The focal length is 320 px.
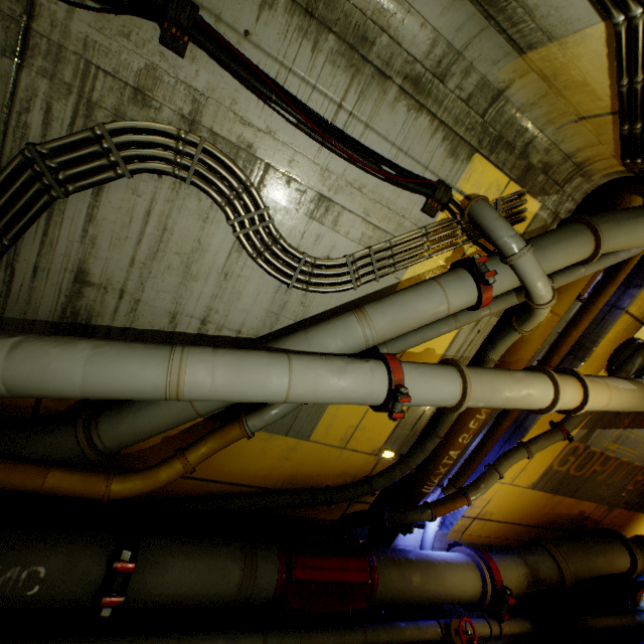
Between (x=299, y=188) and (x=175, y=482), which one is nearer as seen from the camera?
(x=299, y=188)

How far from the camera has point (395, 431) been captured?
5.35 m

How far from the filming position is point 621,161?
3656 millimetres

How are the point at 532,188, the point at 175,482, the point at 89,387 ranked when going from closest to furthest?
the point at 89,387 → the point at 532,188 → the point at 175,482

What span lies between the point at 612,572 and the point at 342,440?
7185 mm

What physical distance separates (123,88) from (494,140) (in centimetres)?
390

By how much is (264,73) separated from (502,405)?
436cm

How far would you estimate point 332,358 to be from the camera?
328 cm

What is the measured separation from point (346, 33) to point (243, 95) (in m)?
1.14

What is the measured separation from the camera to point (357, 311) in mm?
3652

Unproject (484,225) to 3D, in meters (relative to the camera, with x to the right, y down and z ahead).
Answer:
(1.85, -1.09, 3.67)

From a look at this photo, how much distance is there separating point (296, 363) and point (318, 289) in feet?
3.83

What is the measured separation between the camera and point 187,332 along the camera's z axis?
3.79m

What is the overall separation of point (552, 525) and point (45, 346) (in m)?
11.0

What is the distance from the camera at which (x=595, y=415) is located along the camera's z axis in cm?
667

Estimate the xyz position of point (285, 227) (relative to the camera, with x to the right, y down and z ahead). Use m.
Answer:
(-0.41, -1.05, 3.60)

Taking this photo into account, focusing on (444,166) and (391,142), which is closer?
(391,142)

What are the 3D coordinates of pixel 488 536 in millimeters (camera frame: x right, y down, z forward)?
(3909, 5043, 7559)

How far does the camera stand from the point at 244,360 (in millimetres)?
2918

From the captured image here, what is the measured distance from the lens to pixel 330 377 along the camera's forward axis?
3127mm

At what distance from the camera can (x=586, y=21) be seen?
2.49 metres

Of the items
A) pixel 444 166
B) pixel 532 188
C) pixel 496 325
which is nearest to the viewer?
pixel 444 166

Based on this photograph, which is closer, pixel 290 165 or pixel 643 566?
pixel 290 165
